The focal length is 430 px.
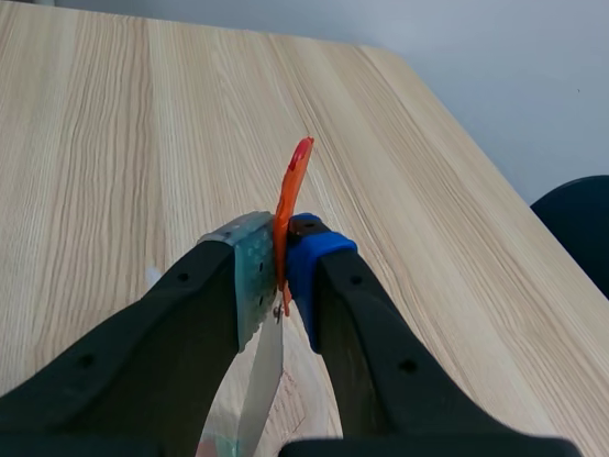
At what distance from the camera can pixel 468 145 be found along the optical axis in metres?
0.538

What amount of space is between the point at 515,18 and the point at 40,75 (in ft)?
2.013

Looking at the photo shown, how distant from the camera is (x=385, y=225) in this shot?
1.314 ft

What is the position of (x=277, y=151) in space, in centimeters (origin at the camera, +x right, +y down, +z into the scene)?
(-2.7, -8.0, 44.2)

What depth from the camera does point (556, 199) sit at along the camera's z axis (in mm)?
466

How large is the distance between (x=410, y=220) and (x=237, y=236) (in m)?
0.328

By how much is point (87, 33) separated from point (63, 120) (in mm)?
179

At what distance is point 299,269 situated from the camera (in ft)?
0.367

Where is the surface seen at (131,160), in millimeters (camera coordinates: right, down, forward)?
(-154, -60, 387)

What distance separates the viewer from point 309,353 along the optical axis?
0.969 feet

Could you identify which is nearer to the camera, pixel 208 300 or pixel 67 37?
pixel 208 300

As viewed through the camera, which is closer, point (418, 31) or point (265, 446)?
point (265, 446)

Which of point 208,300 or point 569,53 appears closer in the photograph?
point 208,300

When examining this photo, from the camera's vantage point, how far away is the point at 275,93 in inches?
20.37

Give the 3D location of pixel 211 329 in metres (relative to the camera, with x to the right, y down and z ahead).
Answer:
(-0.020, 0.021, 0.093)

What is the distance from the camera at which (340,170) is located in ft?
1.452

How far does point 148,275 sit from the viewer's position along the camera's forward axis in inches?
12.26

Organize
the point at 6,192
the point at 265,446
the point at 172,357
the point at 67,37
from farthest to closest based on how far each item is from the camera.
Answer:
1. the point at 67,37
2. the point at 6,192
3. the point at 265,446
4. the point at 172,357

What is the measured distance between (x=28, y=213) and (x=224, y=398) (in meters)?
0.204

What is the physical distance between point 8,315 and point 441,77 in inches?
25.71

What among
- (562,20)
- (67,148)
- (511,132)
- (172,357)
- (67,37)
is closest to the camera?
(172,357)

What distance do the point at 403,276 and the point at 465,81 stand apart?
45.5 centimetres

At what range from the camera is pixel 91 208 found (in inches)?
13.43
